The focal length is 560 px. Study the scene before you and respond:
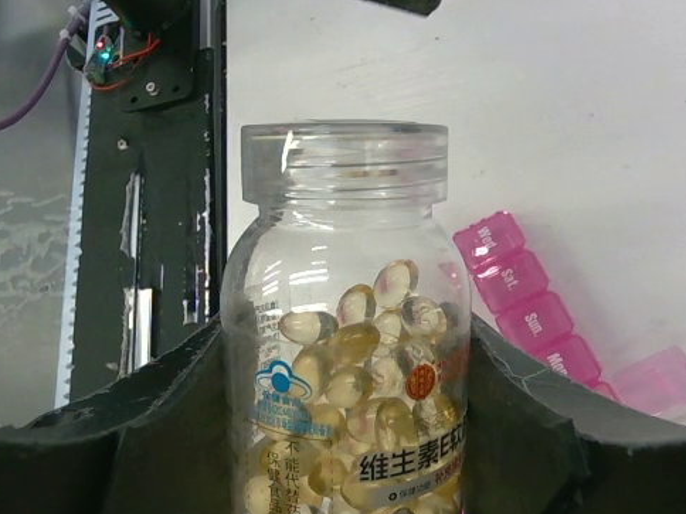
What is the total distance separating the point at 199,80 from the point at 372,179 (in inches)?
16.37

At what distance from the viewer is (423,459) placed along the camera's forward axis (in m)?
0.094

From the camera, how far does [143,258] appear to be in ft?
1.405

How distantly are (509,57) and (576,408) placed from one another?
36.5 centimetres

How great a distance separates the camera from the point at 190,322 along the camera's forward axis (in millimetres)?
404

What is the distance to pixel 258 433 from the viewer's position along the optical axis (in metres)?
0.096

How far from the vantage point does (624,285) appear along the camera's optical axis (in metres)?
0.329

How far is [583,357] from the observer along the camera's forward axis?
11.97 inches

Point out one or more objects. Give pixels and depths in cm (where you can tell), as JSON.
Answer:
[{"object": "clear pill bottle", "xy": [345, 264]}, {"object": "magenta-pink organizer strip", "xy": [526, 306], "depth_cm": 32.0}]

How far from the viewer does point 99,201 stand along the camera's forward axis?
45.5 cm

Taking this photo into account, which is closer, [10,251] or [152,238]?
[152,238]

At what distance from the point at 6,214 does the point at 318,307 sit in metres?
0.488

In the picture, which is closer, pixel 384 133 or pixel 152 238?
pixel 384 133

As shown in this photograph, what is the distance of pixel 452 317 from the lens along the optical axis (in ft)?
0.318

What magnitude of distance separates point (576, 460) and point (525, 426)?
0.018 metres

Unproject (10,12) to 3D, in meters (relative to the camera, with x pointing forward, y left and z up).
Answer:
(0.560, 0.337, 0.249)

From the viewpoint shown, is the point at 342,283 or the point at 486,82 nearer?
the point at 342,283

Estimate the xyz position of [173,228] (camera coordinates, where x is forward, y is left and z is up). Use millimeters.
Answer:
(429, 130, 22)
